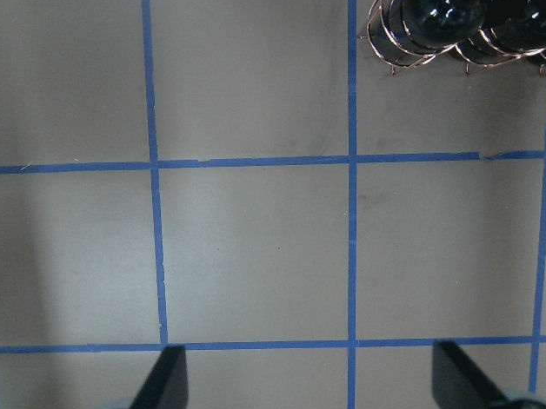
Which is nearer in depth, pixel (525, 363) or pixel (502, 29)? Use a full sentence.
When pixel (525, 363) and pixel (502, 29) are compared by distance to the camera, the closer is pixel (502, 29).
Between pixel (525, 363) and pixel (403, 82), how far is it (mm)? Use a full sentence.
The distance separating pixel (403, 82) and pixel (525, 363) is roughly 398 mm.
Measure the straight-line distance from pixel (257, 147) to pixel (148, 108). (in mm) Use a full sentence.
Pixel (257, 147) and pixel (148, 108) are 140 mm apart.
How far away from the viewer does pixel (110, 321) sit (mm)? Use a full sentence.
Pixel (110, 321) appears at a camera distance of 529 mm.
Work out how far pixel (407, 80) is from pixel (110, 321). (in mm) Use a full sentence.
Taking depth into account, pixel (407, 80) and pixel (110, 321) are 481 mm apart.
Find the depth of pixel (257, 147). (in mm) Use a full sentence.
From the viewpoint of this photo, pixel (257, 147) is 490 mm away.
Tell me the distance from the camera to pixel (403, 82). (in mm) Use a full sentence.
Pixel (403, 82) has a depth from the camera of 474 mm.
